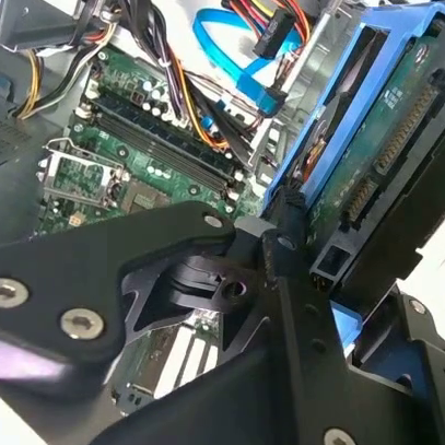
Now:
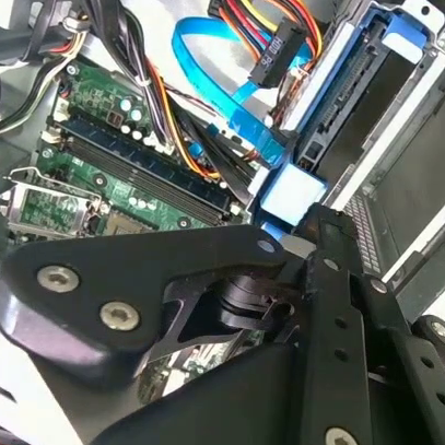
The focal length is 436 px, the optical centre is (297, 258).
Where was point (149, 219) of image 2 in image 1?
[163, 186]
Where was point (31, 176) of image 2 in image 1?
[63, 148]
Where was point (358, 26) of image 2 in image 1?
[333, 15]
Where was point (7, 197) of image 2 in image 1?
[44, 164]
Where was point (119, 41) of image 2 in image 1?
[147, 29]
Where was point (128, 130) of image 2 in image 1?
[148, 107]
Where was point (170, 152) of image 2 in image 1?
[184, 126]
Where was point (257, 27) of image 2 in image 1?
[259, 14]
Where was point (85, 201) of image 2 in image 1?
[110, 170]
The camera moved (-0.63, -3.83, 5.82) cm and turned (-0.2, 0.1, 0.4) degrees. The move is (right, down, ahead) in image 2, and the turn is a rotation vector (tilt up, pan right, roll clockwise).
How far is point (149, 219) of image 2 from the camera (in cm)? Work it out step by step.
In image 1: (163, 186)
Lens distortion: small
Corrected for the turn = (163, 186) rotated by (0.2, -0.1, -0.4) degrees = (162, 185)
Disparity in y = 185 - 219 = -34 px
Pixels from centre = 185 - 258 = -73 px
Depth = (focal length * move down - pixels from centre * move ahead) / disparity = (436 * (-3.83) - (-73) * 5.82) / (-34) = (-1669.88 - (-424.86)) / (-34) = -1245.02 / (-34) = 36.6 cm
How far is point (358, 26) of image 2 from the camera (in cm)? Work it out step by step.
In image 1: (333, 15)
Lens distortion: small
Corrected for the turn = (333, 15) rotated by (0.2, -0.1, -0.4) degrees = (331, 13)
Disparity in x = 331 - 358 = -27 px
Pixels from centre = 331 - 297 = 34 px
Depth = (focal length * move right - pixels from centre * move ahead) / disparity = (436 * (-0.63) - 34 * 5.82) / (-27) = (-274.68 - 197.88) / (-27) = -472.56 / (-27) = 17.5 cm
